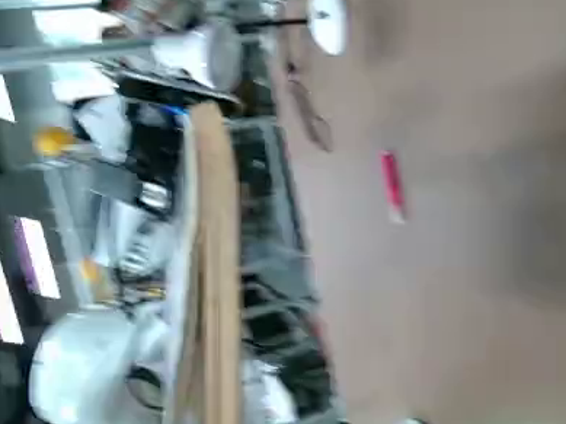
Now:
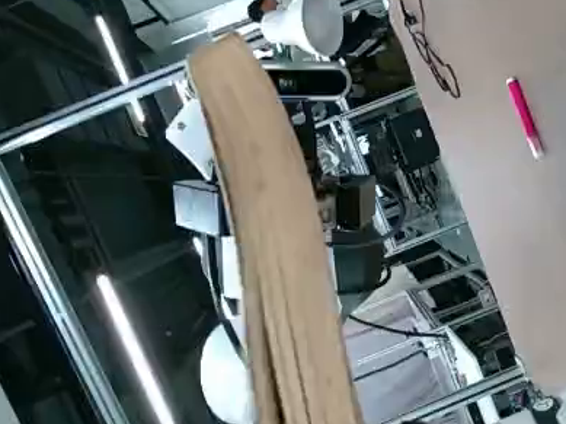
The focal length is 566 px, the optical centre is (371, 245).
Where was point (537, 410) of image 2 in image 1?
out of view
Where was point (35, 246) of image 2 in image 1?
out of view
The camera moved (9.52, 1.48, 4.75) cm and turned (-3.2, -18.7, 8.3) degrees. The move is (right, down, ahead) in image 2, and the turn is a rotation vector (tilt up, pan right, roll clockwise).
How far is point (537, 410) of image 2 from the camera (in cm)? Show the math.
Match in image 1: out of view, so can't triangulate
Estimated depth ≈ 101.2 cm
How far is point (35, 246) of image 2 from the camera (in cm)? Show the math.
Match in image 1: out of view, so can't triangulate
Estimated depth ≈ 153.7 cm
